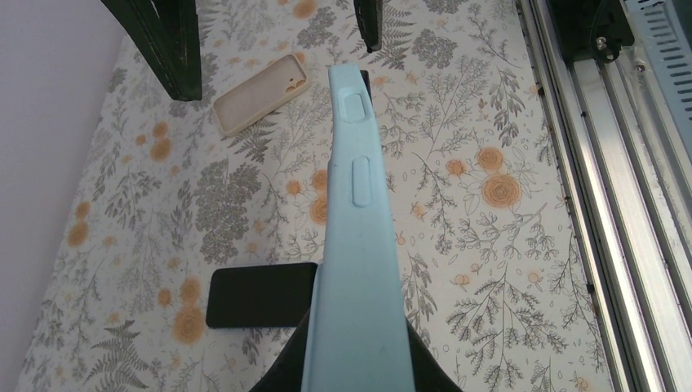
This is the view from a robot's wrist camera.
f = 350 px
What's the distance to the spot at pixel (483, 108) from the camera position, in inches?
roughly 16.8 inches
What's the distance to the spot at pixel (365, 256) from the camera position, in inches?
roughly 2.8 inches
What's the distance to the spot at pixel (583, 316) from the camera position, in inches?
roughly 12.8 inches
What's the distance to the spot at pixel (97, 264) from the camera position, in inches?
roughly 20.1 inches
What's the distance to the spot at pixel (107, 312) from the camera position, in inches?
roughly 18.7 inches
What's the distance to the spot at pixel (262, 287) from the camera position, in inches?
roughly 16.4 inches
